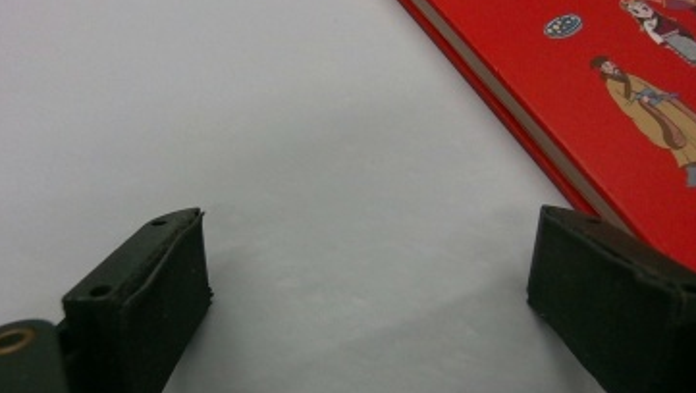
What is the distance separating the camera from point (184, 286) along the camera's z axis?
7.7 centimetres

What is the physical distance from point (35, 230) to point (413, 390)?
0.105m

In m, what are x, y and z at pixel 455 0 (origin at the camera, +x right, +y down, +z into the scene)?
(0.035, -0.064, 0.139)

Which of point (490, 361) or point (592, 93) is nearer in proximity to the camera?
point (490, 361)

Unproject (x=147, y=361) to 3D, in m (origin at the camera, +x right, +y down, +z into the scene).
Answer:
(-0.032, 0.026, 0.065)

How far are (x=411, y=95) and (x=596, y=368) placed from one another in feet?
0.298

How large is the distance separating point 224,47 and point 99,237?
0.077m

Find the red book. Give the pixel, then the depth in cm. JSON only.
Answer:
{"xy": [639, 85], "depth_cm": 12.0}

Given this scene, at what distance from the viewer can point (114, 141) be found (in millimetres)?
123

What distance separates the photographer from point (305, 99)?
0.133 meters

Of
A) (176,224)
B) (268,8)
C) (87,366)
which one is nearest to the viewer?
(87,366)

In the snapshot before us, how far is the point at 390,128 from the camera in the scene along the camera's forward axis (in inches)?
5.02

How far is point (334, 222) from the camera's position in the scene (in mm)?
111

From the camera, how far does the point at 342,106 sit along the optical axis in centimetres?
13.2

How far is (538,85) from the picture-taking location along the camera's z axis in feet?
0.393

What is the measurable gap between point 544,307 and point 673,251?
0.107 ft

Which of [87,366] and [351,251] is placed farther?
[351,251]

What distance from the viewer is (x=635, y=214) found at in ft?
0.329
